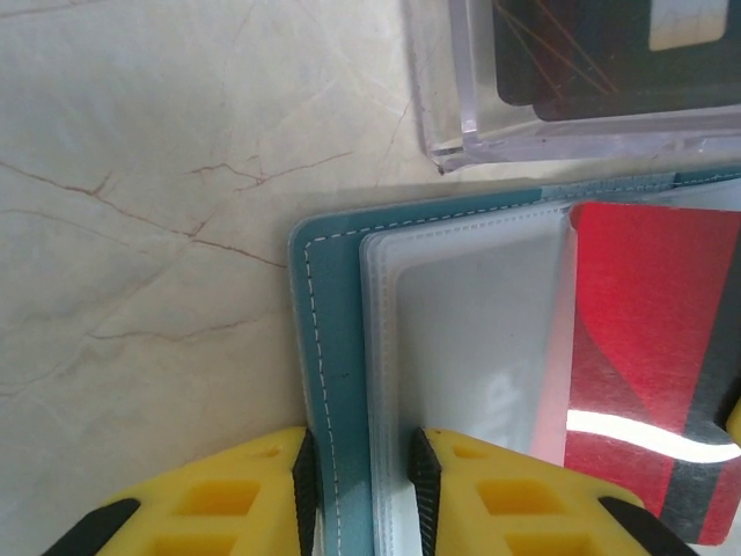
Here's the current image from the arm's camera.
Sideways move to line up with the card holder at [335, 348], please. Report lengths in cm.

Left by 0.6 centimeters

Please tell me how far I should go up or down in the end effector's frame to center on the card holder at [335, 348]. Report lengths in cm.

Up by 2.4 centimeters

